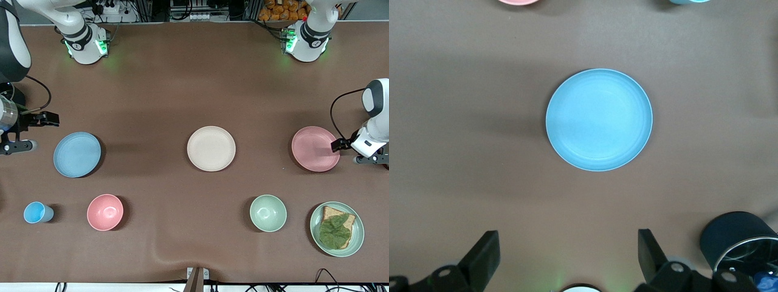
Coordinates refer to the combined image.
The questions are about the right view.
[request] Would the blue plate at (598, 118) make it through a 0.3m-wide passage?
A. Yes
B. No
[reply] A
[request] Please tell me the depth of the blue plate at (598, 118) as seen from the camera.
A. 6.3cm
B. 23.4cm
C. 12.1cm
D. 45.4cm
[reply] D
